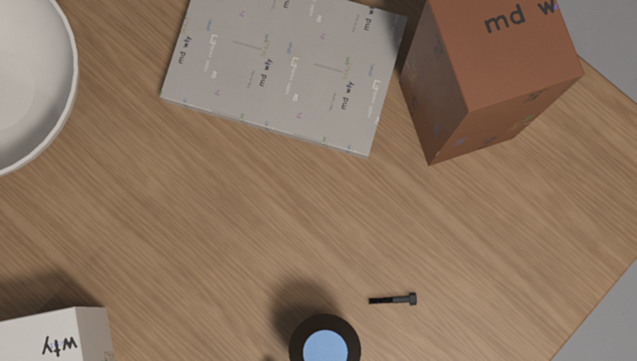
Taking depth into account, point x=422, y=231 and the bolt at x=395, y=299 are 6 centimetres apart.
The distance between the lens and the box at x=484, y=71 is 54 centimetres.
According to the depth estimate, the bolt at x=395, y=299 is 71 centimetres from the camera.
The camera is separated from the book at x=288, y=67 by 73 centimetres.
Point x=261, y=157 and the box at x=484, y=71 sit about 25 centimetres from each other.
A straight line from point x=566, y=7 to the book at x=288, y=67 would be 95 centimetres long.
